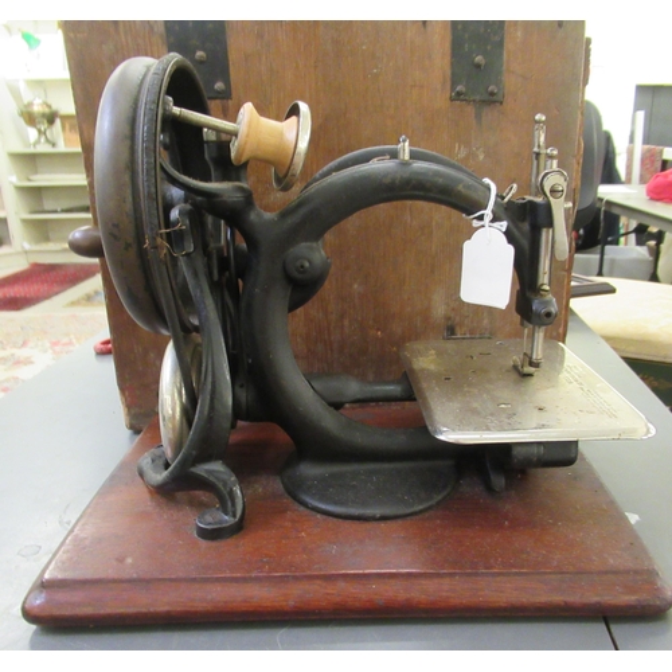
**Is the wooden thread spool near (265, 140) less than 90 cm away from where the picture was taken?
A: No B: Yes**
B

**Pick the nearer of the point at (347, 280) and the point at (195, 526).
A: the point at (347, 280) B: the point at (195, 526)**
B

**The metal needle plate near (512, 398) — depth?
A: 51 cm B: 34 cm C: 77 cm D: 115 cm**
A

